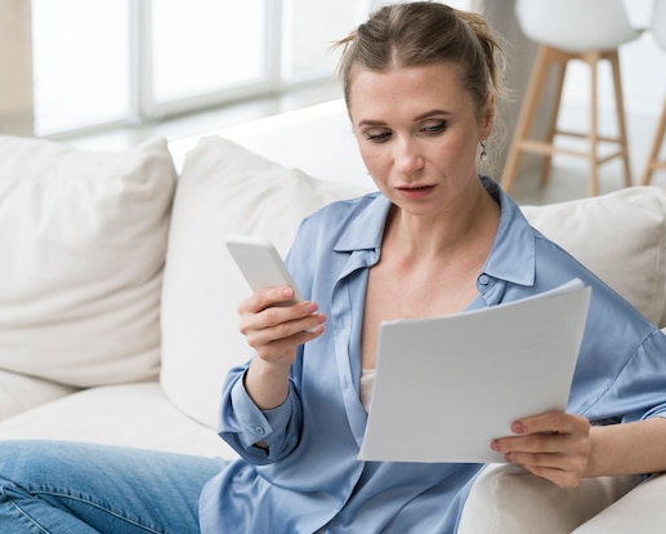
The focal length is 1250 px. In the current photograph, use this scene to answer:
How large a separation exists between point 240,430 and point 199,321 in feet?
1.90

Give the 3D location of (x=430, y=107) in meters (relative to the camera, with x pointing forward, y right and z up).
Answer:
(1.41, 0.11, 0.18)

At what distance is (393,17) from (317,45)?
18.8 ft

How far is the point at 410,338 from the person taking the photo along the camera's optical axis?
112 cm

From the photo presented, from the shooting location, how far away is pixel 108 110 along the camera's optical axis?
5736 mm

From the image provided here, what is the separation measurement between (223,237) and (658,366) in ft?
2.99

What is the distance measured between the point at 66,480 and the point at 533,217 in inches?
30.5

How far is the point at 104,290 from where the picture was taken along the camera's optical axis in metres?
2.22

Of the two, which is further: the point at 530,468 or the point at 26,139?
the point at 26,139

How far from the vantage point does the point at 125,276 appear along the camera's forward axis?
2225 mm

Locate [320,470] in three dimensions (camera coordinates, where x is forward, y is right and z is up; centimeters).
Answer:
(156, -2, -25)

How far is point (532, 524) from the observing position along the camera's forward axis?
1296 mm

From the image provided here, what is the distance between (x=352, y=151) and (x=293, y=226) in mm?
3554

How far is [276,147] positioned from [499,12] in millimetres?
1203

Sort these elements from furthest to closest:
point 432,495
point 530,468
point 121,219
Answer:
point 121,219 > point 432,495 > point 530,468

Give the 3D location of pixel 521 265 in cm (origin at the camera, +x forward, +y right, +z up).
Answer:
(146, 22, 0)

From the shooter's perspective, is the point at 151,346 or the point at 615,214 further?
the point at 151,346

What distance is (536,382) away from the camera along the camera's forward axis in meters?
1.18

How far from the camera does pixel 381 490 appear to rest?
4.95 feet

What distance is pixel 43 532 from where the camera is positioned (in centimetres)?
159

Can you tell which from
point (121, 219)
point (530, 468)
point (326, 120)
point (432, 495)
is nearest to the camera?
point (530, 468)

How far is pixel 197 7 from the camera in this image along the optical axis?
6083 mm

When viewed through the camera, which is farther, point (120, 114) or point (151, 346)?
point (120, 114)
